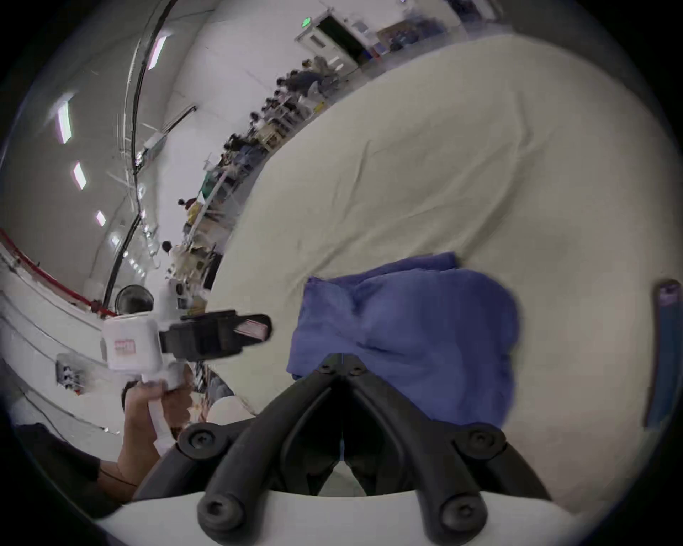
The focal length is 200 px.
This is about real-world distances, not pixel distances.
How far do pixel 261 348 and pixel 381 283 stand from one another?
345mm

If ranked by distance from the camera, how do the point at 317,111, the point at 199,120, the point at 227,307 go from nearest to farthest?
the point at 227,307 → the point at 317,111 → the point at 199,120

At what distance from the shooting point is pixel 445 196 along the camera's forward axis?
25.8 centimetres

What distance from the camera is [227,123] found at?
19.650 feet

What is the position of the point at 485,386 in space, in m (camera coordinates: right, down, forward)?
(0.139, 0.110, 0.144)

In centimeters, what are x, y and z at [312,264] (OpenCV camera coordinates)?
(-6.0, -1.9, 41.2)

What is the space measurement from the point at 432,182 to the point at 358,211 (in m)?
0.149

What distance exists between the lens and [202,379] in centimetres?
117.3

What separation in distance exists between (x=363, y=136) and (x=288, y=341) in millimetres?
565

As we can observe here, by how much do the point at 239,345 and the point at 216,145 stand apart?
10705mm

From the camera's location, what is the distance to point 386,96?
21.03 inches

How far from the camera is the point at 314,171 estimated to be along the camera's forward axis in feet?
1.993

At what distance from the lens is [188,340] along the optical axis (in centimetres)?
15.8

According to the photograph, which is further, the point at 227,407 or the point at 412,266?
the point at 227,407

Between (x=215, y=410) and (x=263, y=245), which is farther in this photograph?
(x=263, y=245)

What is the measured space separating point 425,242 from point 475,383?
184mm

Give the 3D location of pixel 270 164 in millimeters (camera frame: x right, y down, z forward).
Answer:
(-506, -779, 1258)

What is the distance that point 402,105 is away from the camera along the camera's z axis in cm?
43.7

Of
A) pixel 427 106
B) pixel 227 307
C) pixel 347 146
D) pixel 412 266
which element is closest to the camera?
pixel 412 266

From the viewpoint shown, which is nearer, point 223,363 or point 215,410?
point 215,410

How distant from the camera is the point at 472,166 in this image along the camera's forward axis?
0.787ft

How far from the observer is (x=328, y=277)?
361 mm

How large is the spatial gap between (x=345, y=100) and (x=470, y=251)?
1.137 metres
